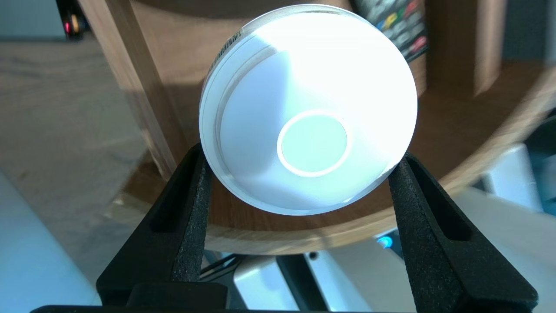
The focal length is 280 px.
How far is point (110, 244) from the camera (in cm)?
76.7
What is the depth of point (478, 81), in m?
0.23
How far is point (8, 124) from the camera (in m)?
0.61
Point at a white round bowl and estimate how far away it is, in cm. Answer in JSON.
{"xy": [308, 108], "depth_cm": 9.2}
